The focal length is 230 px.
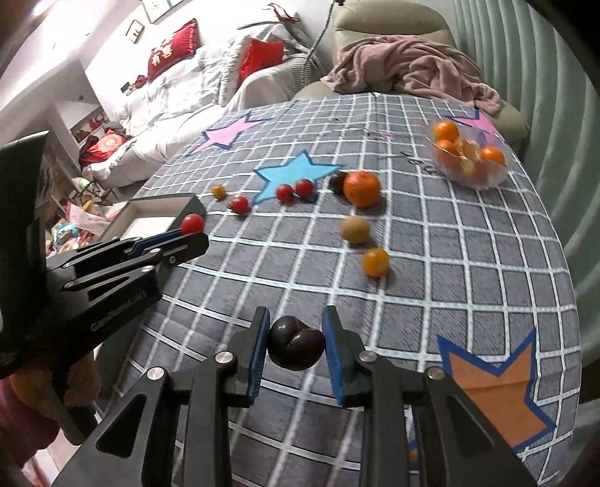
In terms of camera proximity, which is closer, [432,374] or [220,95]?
[432,374]

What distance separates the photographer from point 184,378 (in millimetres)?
66

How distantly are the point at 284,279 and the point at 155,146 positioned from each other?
1.621 m

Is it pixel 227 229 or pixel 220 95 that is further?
pixel 220 95

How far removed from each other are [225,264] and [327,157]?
0.206m

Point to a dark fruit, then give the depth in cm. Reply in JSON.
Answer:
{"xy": [296, 346], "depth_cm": 9.8}

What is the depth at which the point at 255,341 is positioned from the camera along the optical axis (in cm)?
8.6

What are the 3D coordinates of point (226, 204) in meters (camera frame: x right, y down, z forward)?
(-0.091, -0.069, 0.295)

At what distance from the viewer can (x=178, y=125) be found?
117.3 cm

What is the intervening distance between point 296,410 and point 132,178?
2.283 m

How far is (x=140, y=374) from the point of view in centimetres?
17.3

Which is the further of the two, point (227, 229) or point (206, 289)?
point (227, 229)

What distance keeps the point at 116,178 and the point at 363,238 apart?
8.351ft

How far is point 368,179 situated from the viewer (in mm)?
211

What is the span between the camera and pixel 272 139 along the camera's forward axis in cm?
38.9

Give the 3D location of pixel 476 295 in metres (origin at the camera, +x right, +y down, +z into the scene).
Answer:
(0.150, 0.032, 0.145)

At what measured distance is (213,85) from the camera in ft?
4.242

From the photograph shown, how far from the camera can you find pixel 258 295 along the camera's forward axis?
7.85 inches
